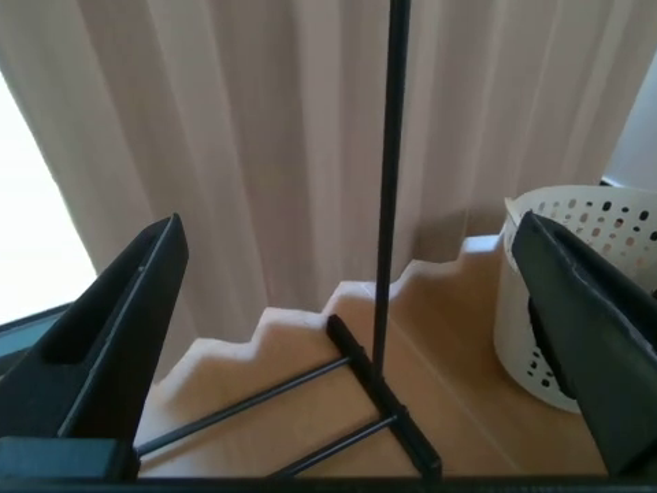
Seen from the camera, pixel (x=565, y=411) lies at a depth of 91.6cm.
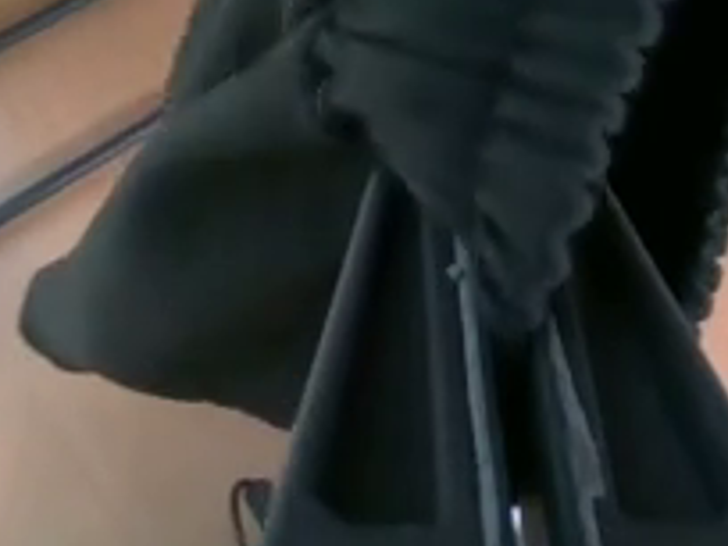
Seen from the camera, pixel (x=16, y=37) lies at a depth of 128.5cm.
